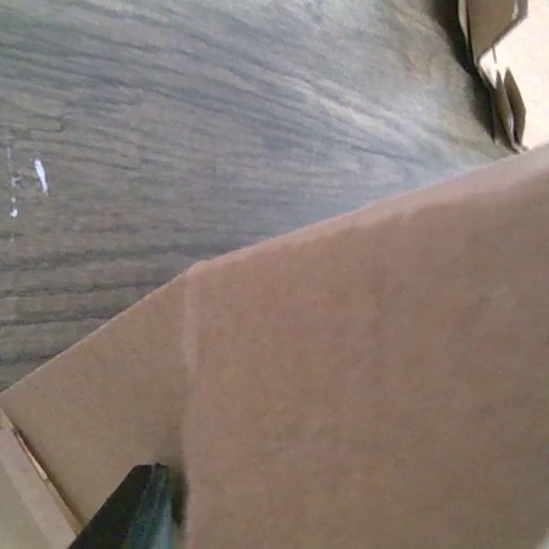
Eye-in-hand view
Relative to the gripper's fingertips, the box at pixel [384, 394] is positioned 2.1 cm right, 2.8 cm up and 1.1 cm back.
